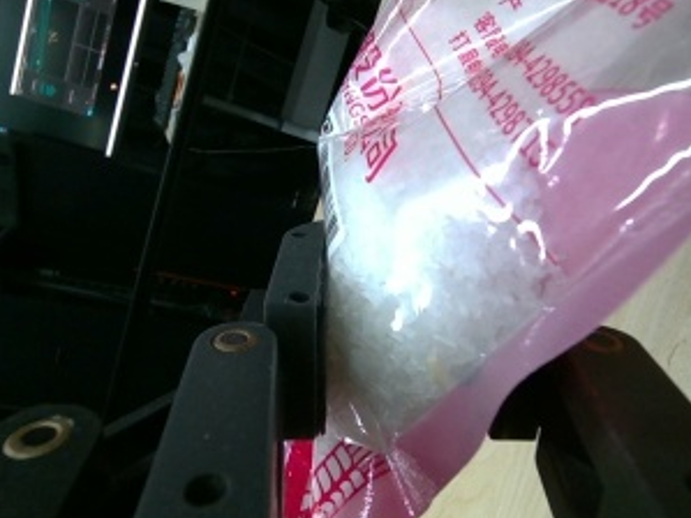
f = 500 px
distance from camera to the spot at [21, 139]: 1.573 m
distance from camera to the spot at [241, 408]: 0.060 m
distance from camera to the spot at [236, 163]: 1.835 m
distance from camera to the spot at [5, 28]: 1.469 m
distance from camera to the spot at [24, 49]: 1.493 m
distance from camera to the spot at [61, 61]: 1.525 m
